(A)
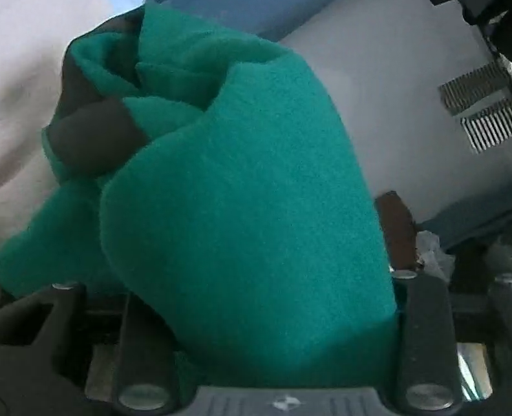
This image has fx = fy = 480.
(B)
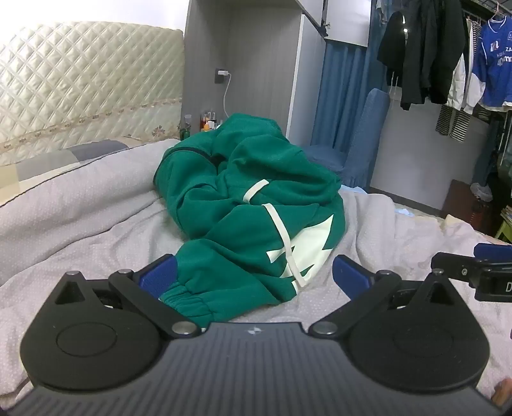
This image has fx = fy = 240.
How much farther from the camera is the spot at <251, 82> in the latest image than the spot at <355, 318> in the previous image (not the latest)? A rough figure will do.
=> 123 cm.
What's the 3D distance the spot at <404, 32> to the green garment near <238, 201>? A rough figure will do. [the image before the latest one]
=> 186 cm.
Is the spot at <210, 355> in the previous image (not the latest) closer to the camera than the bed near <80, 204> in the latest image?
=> Yes.
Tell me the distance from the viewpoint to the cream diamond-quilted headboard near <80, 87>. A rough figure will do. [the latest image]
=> 55 cm.
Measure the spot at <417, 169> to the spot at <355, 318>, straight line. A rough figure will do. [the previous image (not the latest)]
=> 205 cm.
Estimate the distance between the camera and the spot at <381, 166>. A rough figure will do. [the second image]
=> 204 cm.
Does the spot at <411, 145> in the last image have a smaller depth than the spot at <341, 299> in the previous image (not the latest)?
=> No.
